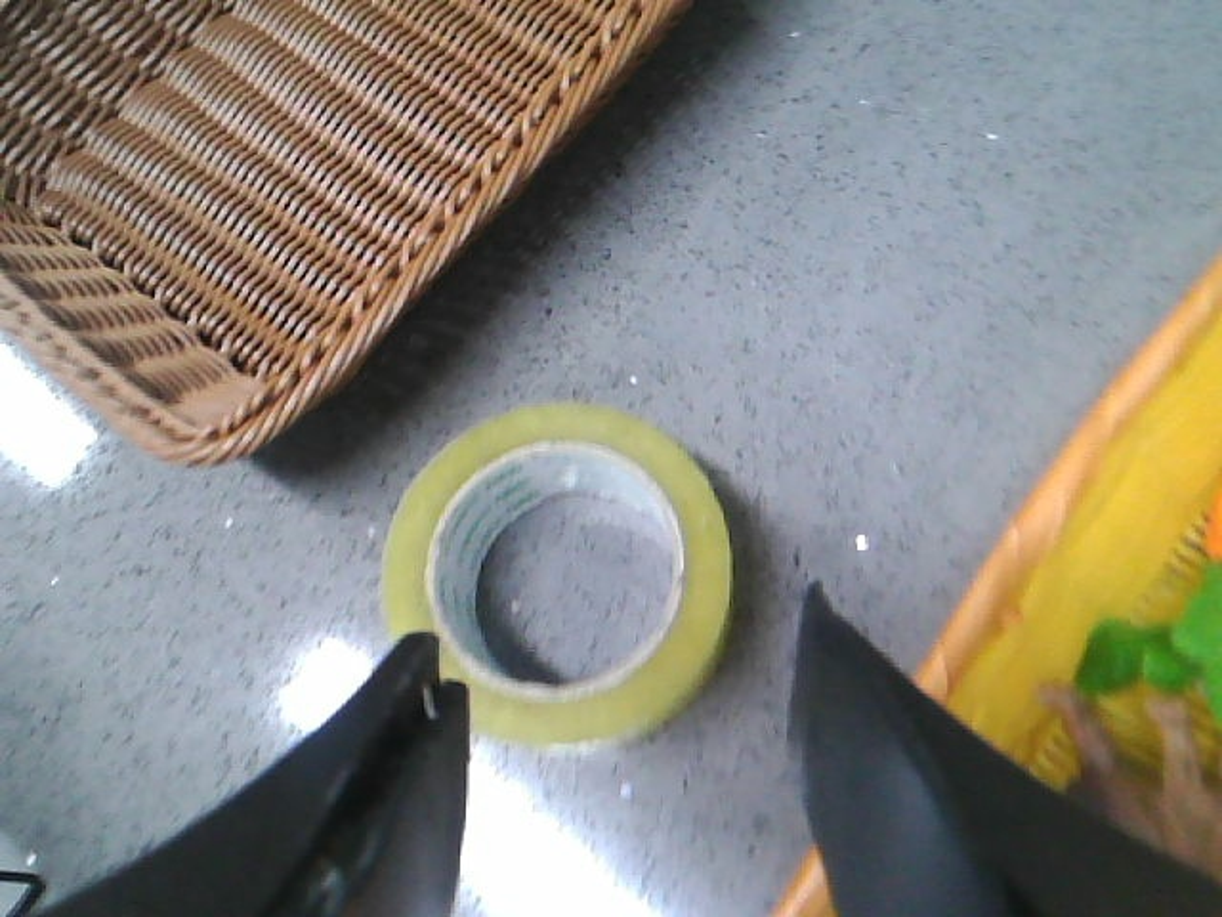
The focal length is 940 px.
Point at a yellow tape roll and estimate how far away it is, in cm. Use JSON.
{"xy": [527, 457], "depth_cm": 30.6}
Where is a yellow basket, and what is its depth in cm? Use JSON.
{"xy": [1104, 539], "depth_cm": 27.6}
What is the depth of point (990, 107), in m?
0.379
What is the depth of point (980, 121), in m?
0.378
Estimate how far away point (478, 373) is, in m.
0.369
